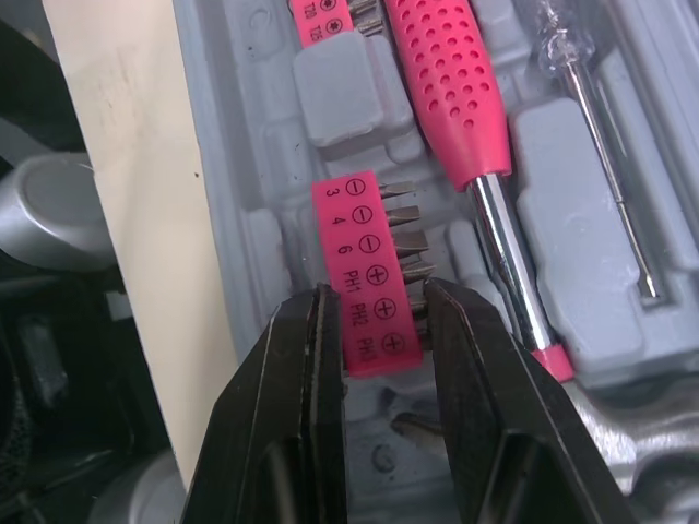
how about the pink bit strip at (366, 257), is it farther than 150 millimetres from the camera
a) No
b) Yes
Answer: a
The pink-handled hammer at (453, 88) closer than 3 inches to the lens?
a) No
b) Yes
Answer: a
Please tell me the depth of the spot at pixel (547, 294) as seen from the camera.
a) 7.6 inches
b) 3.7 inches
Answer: b
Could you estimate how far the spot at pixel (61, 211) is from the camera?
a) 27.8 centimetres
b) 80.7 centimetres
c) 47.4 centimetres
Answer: a
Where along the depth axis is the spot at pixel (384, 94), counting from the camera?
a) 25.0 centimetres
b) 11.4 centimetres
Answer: b
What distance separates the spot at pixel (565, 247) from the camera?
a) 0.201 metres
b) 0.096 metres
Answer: b
